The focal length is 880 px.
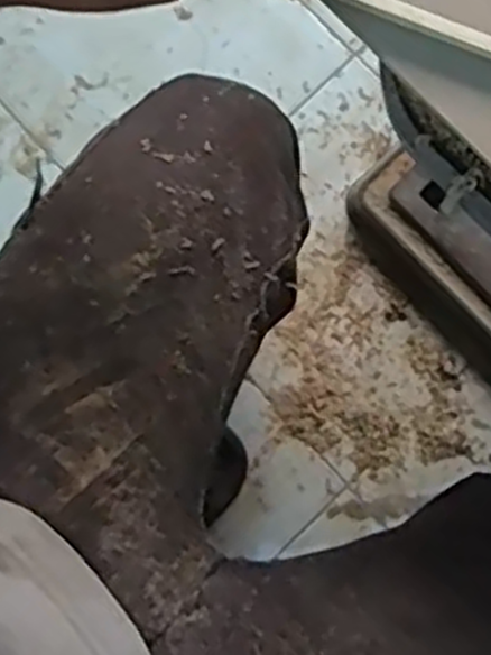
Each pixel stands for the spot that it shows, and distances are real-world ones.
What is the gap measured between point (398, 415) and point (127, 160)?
42.5cm

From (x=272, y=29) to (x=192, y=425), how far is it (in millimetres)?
502

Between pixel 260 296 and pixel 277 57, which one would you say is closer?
pixel 260 296

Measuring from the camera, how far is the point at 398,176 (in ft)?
2.658

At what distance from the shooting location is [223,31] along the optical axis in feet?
2.901

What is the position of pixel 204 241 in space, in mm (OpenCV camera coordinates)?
(-25, -53, 545)

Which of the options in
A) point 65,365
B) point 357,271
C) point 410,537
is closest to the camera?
point 65,365

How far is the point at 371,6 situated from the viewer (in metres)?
0.329

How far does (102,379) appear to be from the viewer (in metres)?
0.499

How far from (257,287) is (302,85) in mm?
370

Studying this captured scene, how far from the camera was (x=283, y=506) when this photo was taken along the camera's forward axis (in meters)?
0.880

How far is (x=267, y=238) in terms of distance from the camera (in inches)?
22.79

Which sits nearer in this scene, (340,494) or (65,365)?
(65,365)

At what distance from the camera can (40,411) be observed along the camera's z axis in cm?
49.0

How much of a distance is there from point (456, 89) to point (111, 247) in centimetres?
25.0

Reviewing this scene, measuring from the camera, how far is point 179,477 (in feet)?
1.708

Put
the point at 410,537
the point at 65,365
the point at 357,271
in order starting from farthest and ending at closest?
the point at 357,271, the point at 410,537, the point at 65,365

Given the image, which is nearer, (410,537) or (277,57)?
(410,537)

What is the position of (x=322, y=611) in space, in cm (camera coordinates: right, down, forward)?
(4.3, 14.9, 51.0)

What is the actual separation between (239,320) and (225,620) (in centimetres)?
17.2

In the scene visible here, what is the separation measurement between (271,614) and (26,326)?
0.201 meters

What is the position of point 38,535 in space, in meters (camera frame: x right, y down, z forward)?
(-0.101, 0.099, 0.473)

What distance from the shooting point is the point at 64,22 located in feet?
2.935
